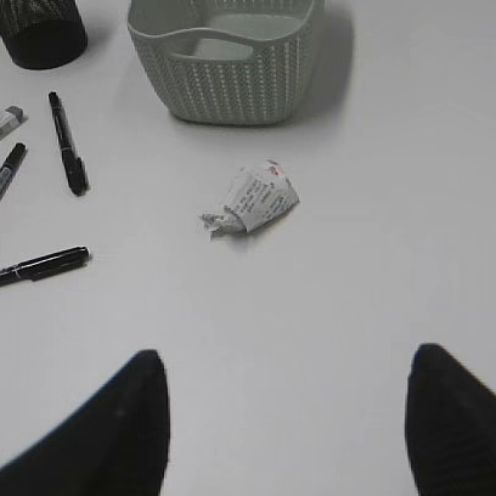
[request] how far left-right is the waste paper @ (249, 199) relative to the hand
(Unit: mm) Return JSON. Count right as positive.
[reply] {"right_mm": -23}
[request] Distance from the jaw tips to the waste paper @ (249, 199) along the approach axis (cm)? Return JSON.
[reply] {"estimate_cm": 30.9}
